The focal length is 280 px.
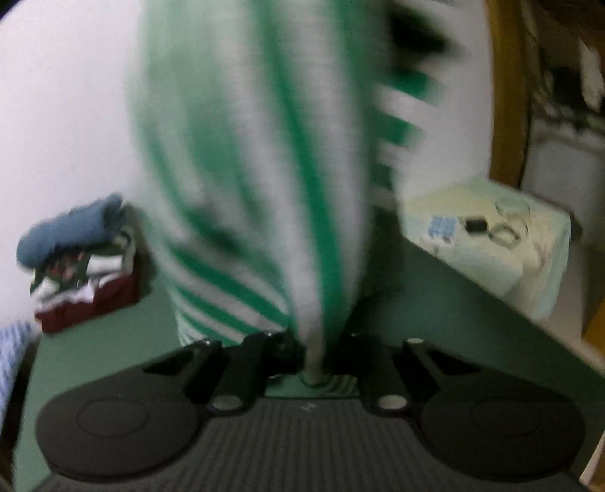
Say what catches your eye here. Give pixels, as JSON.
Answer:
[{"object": "green-and-white striped knit garment", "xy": [256, 158]}]

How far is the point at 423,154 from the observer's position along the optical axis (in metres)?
0.846

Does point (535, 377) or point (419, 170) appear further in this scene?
point (419, 170)

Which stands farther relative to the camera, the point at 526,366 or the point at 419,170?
the point at 419,170

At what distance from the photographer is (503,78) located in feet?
2.717

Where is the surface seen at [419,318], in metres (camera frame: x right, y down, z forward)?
(0.154, 0.094, 0.371)

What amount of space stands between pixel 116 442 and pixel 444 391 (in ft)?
0.259

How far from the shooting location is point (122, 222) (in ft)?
1.485

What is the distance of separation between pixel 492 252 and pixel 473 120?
56.7 cm

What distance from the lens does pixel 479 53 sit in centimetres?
75.0

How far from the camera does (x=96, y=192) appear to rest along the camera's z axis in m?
0.494

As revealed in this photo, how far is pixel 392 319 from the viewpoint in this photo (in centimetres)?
37.9

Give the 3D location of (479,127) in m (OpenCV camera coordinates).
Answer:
(0.682, -0.500, 0.910)

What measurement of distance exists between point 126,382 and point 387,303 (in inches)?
15.21

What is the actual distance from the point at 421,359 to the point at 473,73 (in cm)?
116.0

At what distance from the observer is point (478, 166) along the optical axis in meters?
0.997

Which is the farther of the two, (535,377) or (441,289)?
(441,289)

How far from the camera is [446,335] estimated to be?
333 mm
